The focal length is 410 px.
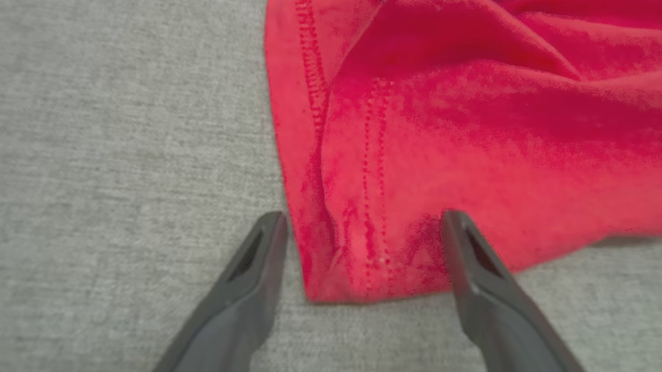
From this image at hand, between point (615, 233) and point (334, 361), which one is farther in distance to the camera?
point (615, 233)

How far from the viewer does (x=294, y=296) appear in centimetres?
9.7

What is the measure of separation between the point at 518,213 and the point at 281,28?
0.318ft

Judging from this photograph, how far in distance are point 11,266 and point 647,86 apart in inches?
6.93

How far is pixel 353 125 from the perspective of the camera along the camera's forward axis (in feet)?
0.389

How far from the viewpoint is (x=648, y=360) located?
0.336ft

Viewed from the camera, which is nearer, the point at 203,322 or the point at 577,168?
the point at 203,322

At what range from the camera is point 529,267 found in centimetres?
11.1

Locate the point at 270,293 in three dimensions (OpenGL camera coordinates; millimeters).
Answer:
(-12, -23, -87)

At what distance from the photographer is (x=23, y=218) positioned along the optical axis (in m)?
0.096

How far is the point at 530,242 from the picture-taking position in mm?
108

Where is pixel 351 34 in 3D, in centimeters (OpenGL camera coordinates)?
(0.7, 5.0, -13.5)

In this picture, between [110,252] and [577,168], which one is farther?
[577,168]

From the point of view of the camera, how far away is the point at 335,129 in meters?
0.117

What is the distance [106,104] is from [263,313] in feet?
0.242

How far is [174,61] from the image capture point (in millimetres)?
128

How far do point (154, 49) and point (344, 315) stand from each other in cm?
9.7

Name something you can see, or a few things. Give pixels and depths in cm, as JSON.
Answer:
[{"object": "garment", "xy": [507, 85], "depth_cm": 12.0}]
